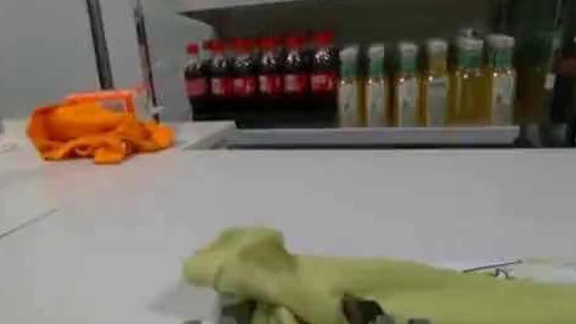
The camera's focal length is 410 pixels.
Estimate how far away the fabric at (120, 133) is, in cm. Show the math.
Actual size ~ 24.0 cm
Opposite edges: (28, 128), (172, 137)
Size in pixels = sqrt((172 - 28)**2 + (137 - 128)**2) = 144 px
Depth = focal length * actual size / size in pixels = 410 * 24.0 / 144 = 68.3 cm
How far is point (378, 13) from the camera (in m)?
1.261
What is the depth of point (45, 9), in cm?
185.6
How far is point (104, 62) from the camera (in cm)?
188.6
